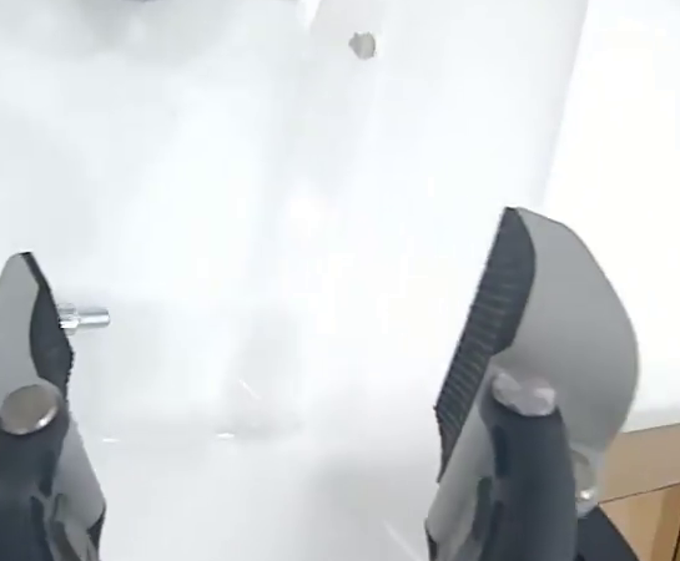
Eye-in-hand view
Report the depth value at pixel column 518, row 87. Round it.
Roughly 7 inches.
Report the depth value at the small pin seen at column 86, row 313. Round it.
Roughly 9 inches.
Report the depth value at pixel column 550, row 332. Round it.
Roughly 4 inches.
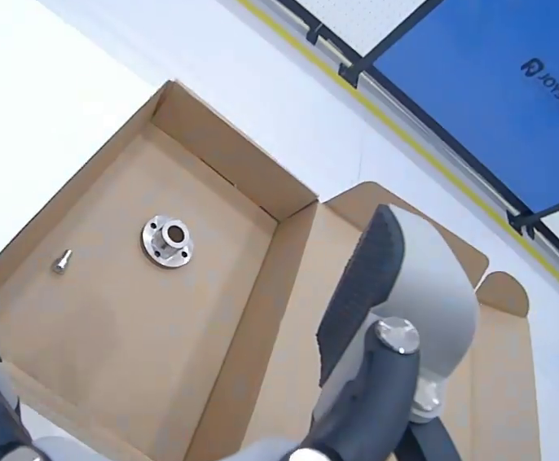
Report the depth value at the hub seen at column 164, row 236. Round it.
Roughly 14 inches.
Report the depth value at pixel column 111, row 120. Round it.
Roughly 15 inches.
Report the depth value at the box seen at column 201, row 349. Round it.
Roughly 14 inches.
